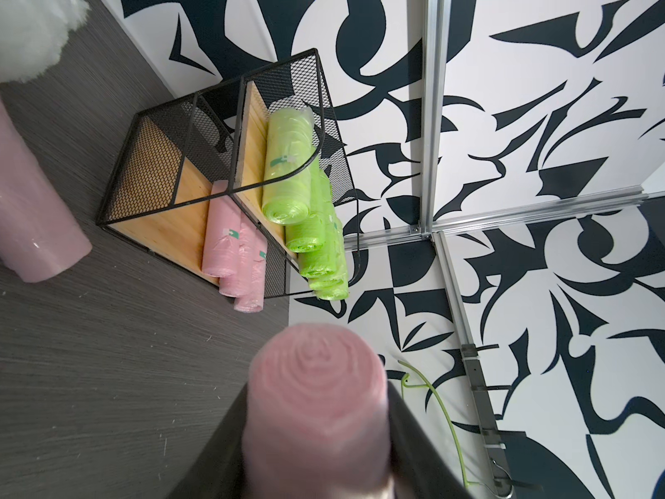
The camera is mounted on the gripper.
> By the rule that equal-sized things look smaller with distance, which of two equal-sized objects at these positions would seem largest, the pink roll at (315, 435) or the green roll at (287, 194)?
The pink roll.
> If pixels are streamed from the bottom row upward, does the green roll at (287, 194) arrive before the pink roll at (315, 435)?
No.
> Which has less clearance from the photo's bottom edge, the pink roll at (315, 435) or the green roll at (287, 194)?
The pink roll.
